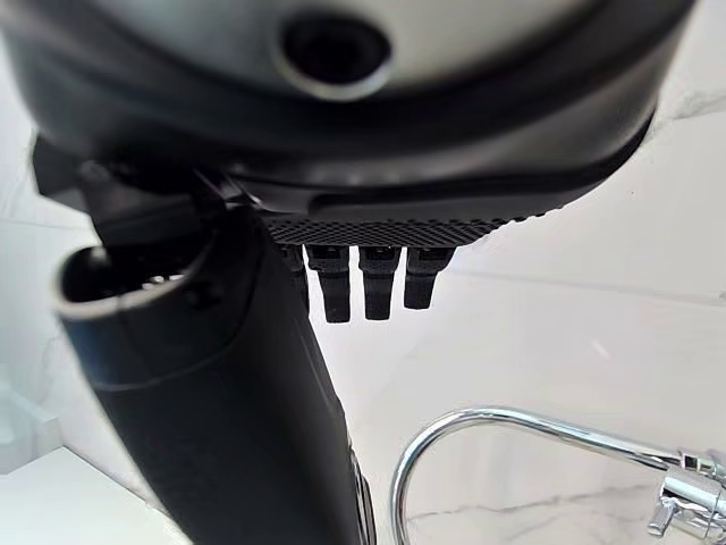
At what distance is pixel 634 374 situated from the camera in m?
0.40

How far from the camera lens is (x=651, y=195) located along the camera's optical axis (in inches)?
13.77

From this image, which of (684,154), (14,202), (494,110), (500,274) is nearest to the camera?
(494,110)

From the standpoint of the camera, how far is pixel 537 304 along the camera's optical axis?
430 mm

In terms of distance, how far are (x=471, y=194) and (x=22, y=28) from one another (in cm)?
6.9

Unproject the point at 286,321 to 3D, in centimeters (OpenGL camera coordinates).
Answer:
(-1.4, -0.7, -6.1)

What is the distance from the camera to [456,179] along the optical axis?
0.06m

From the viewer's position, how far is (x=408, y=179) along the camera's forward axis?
0.06 m

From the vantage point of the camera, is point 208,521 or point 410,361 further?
point 410,361

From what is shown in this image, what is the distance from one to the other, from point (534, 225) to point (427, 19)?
1.350 feet

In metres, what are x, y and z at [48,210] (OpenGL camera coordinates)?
(-0.670, 0.158, -0.726)

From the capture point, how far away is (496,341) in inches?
18.36

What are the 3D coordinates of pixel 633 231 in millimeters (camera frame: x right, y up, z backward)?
(288, 57, -365)

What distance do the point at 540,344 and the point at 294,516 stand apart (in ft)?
1.49

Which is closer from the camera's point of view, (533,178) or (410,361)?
(533,178)

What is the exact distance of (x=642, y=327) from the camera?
38.6 cm

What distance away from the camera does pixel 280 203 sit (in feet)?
0.21

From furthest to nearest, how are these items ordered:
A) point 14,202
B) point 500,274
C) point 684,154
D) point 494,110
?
point 14,202
point 500,274
point 684,154
point 494,110

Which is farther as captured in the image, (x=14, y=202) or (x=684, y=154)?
(x=14, y=202)

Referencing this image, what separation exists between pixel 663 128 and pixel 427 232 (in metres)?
0.39

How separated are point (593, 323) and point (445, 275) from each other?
0.597ft

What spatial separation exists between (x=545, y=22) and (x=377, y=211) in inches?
1.48

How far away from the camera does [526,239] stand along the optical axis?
0.41m
